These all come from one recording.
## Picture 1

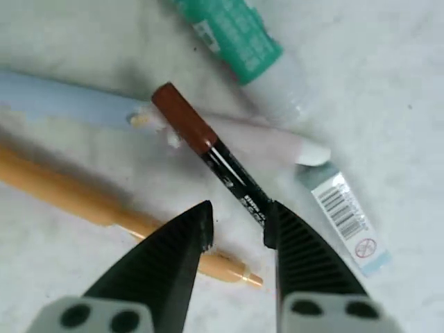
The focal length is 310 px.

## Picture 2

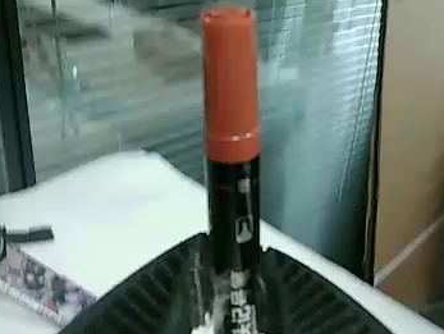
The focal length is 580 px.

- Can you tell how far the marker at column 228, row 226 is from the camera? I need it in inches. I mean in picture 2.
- 4.9 inches
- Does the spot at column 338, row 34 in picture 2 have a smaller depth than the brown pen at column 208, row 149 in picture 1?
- No
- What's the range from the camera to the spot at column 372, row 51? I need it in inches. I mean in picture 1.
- 5.6 inches
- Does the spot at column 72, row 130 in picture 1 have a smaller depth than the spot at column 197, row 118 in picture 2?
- Yes
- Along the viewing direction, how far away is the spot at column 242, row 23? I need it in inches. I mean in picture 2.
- 4.3 inches
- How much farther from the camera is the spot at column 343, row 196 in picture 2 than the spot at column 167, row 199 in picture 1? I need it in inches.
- 43.0 inches
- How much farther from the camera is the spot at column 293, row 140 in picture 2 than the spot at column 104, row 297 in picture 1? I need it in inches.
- 39.3 inches
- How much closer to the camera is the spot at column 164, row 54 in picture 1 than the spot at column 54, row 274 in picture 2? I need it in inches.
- 17.7 inches
